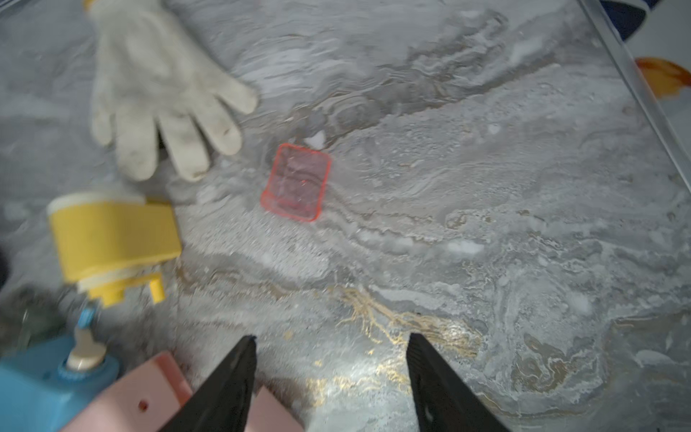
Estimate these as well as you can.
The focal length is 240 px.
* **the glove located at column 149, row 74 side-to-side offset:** Left: 8 inches
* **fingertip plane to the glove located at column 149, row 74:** 9 inches
